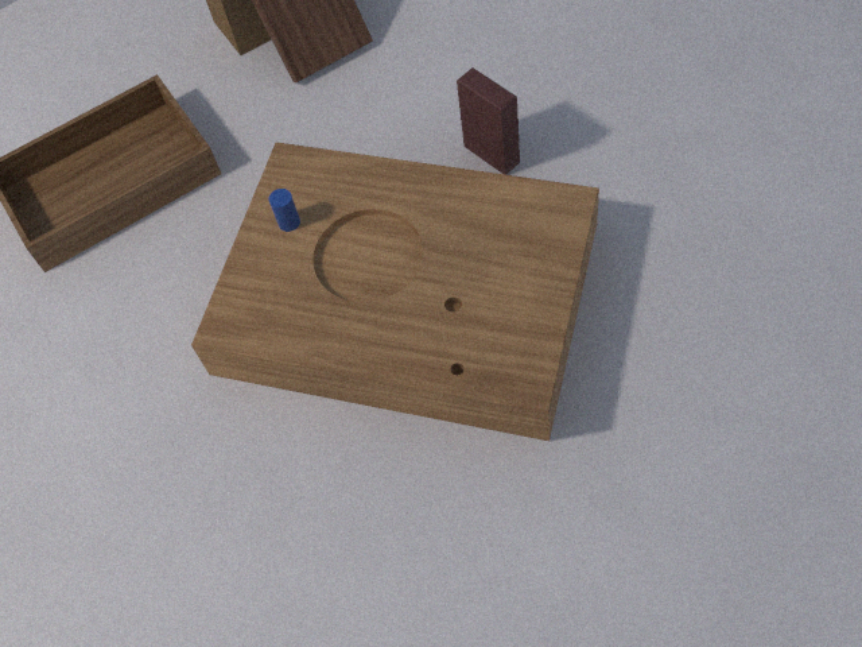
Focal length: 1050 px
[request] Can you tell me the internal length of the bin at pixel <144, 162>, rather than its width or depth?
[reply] 10.2 centimetres
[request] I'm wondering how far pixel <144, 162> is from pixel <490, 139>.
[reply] 19.5 centimetres
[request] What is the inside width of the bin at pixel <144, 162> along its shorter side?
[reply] 6.1 centimetres
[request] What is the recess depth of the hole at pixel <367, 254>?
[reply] 0.5 centimetres
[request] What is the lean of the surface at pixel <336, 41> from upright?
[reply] 38°
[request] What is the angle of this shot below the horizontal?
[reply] 59°
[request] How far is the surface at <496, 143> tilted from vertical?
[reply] 0°
